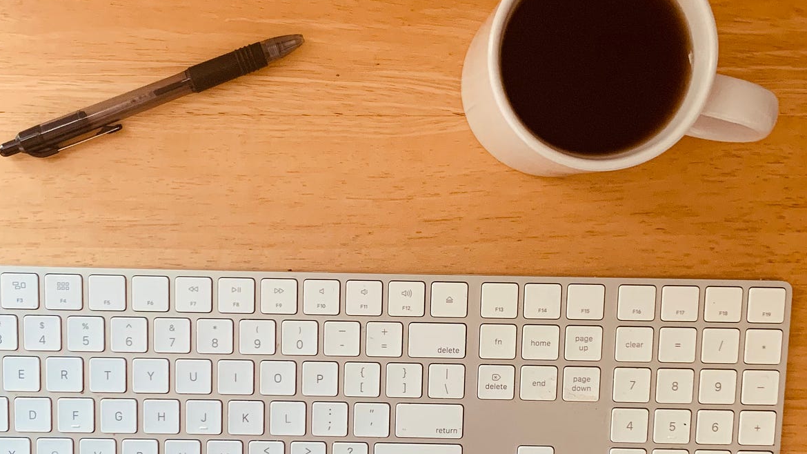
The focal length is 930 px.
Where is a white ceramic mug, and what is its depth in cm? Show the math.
Pixel: (691, 114)
Edge pixels: (462, 75), (766, 90)
Apparent size = sqrt((766 - 462)^2 + (90 - 75)^2) = 304 px
Actual size: about 11.8 cm
Distance = focal length * actual size / apparent size = 930 * 11.8 / 304 = 36.1 cm
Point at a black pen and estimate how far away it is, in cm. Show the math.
Pixel: (147, 100)
Edge pixels: (2, 154), (301, 36)
Apparent size = sqrt((301 - 2)^2 + (154 - 36)^2) = 321 px
Actual size: about 14.5 cm
Distance = focal length * actual size / apparent size = 930 * 14.5 / 321 = 42.0 cm
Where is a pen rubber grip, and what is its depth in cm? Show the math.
Pixel: (227, 67)
Edge pixels: (191, 81), (263, 53)
Apparent size = sqrt((263 - 191)^2 + (81 - 53)^2) = 77 px
Actual size: about 3.5 cm
Distance = focal length * actual size / apparent size = 930 * 3.5 / 77 = 42.3 cm
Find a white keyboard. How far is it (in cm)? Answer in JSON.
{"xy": [314, 396], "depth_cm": 42.7}
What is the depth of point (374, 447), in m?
0.428
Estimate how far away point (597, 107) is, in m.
0.389
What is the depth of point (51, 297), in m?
0.424
